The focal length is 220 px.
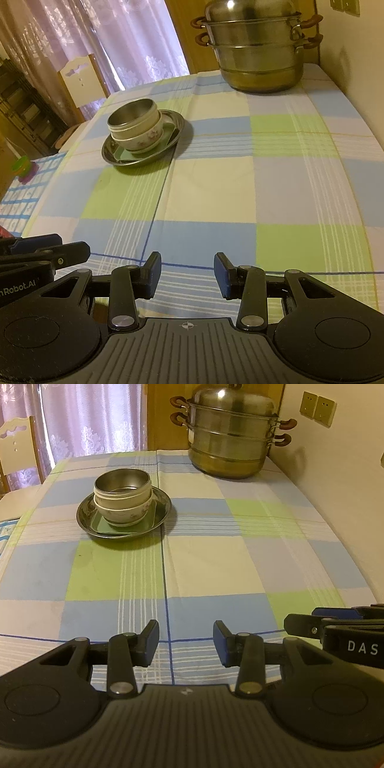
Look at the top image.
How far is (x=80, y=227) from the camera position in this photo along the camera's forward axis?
16.32 inches

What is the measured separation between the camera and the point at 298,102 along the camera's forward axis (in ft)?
1.621

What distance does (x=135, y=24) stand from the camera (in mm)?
1281

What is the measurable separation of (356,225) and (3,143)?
2250 mm

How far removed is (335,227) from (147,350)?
323 mm

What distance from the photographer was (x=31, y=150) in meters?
1.783

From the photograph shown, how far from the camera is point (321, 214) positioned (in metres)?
0.296

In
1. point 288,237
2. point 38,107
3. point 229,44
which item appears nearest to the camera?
point 288,237

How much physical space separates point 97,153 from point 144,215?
11.81 inches

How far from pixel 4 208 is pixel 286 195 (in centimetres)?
166.4

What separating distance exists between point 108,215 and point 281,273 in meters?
0.328

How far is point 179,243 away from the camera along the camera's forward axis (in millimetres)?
334

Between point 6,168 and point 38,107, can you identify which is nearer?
point 6,168

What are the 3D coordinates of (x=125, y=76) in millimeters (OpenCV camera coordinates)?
(-563, -999, 1650)

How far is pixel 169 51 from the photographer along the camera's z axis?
1.476m

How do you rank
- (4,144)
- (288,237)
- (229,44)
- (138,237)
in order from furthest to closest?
(4,144), (229,44), (138,237), (288,237)

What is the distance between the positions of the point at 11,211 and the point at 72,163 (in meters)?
0.960

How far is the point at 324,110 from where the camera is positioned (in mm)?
451

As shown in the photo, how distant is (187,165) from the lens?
0.442 meters

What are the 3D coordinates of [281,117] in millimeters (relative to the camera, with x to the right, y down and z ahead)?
(209, -175, 467)

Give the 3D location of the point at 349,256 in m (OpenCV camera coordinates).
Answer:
(0.221, 0.086, 0.240)

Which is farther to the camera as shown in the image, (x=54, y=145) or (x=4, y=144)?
(x=54, y=145)

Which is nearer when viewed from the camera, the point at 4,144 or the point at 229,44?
the point at 229,44
